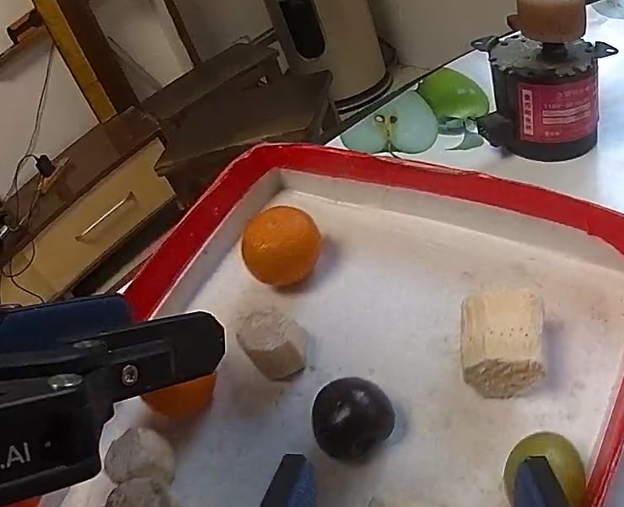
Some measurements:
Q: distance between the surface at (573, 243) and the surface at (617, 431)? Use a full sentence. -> A straight line from the surface at (573, 243) to the surface at (617, 431) would be 9.1 centimeters long.
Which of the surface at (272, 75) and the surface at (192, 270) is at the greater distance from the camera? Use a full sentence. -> Looking at the surface at (272, 75) and the surface at (192, 270), the one further back is the surface at (272, 75).
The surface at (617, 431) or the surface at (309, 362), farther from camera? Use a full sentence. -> Given the surface at (617, 431) and the surface at (309, 362), the farther one from the lens is the surface at (309, 362).
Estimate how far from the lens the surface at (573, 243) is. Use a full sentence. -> The image puts the surface at (573, 243) at a depth of 19.2 centimeters.
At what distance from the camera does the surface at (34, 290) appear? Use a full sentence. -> In camera coordinates, the surface at (34, 290) has a depth of 153.8 centimeters.
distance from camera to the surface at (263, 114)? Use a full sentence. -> In this image, the depth of the surface at (263, 114) is roughly 107.5 centimeters.
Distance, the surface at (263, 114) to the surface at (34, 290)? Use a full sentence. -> The distance separating the surface at (263, 114) and the surface at (34, 290) is roughly 100.8 centimeters.
